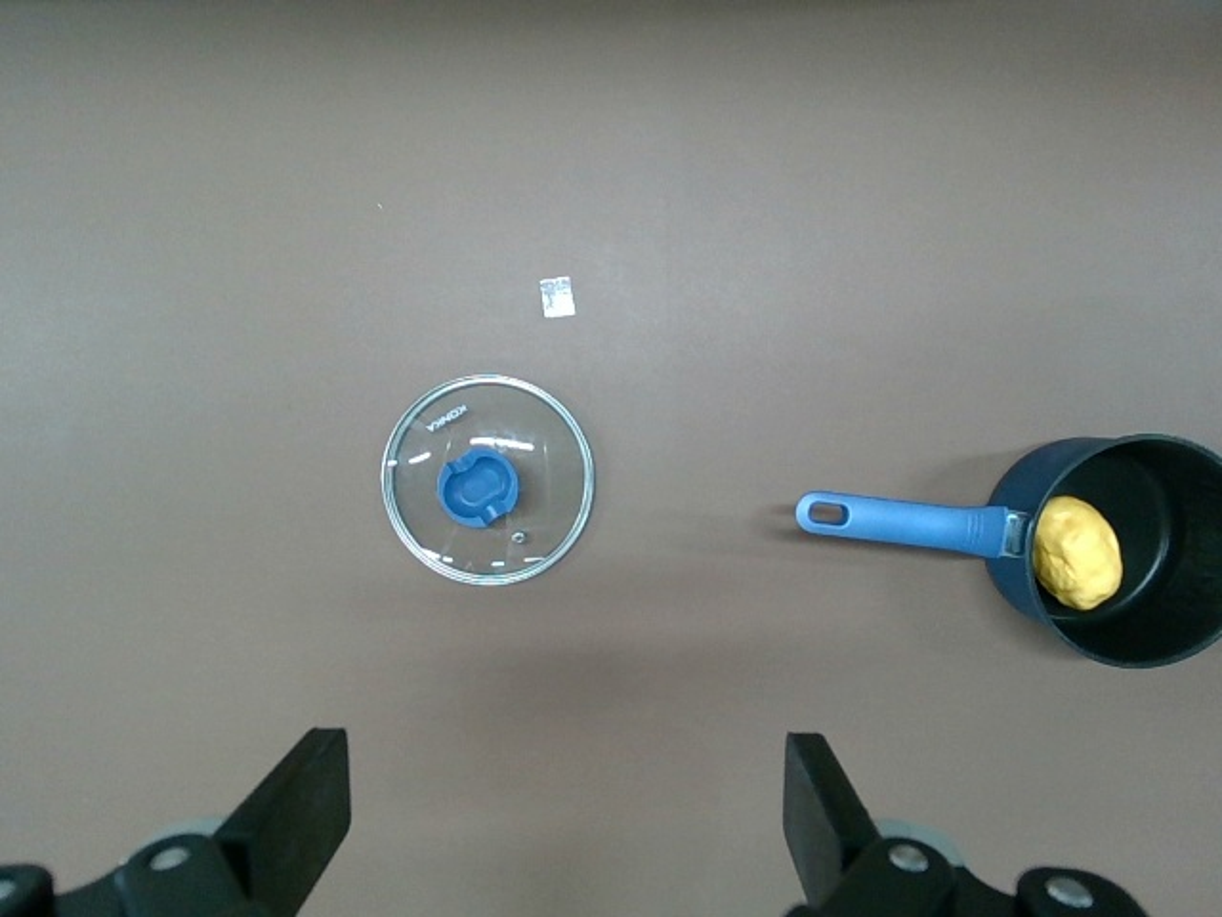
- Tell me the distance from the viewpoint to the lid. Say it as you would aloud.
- fifty-six centimetres
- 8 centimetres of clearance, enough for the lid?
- no
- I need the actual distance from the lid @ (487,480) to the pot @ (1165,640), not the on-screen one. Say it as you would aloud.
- fifty-two centimetres
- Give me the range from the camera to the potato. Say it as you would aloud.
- fifty-five centimetres
